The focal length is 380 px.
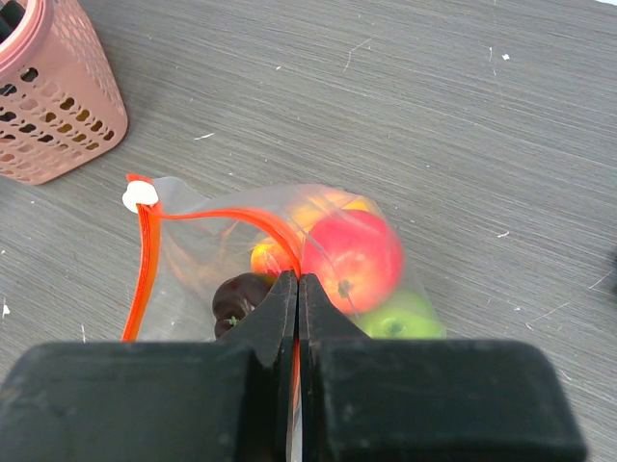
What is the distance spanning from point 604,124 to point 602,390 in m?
0.264

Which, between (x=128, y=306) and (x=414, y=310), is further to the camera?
(x=128, y=306)

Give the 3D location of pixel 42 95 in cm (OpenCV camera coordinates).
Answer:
(-23.4, -12.5, 33.6)

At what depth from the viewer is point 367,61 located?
1.466 ft

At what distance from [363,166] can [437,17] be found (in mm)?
215

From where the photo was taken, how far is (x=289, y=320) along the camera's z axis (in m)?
0.097

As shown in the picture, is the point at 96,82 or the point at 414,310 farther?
the point at 96,82

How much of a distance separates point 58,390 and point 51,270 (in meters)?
0.469

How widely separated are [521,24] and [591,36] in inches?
2.92

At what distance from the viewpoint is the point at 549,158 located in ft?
1.270

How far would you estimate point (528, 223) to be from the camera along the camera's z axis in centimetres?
37.2

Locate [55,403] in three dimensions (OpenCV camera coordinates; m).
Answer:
(-0.021, 0.014, 0.032)

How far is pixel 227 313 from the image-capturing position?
27.2 centimetres

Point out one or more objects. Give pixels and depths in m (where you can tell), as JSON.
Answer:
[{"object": "dark fruit", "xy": [236, 294], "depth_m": 0.274}, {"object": "red apple", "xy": [352, 254], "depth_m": 0.264}, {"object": "orange-red zipper strip", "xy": [146, 270]}, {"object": "white slider", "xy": [140, 197]}, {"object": "green fruit", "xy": [400, 319]}]

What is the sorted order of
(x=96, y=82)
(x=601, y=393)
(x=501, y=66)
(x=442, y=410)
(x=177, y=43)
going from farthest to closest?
(x=177, y=43)
(x=501, y=66)
(x=96, y=82)
(x=601, y=393)
(x=442, y=410)

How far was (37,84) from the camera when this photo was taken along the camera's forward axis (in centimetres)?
32.3

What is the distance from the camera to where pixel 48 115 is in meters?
0.360

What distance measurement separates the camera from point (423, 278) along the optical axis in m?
0.370
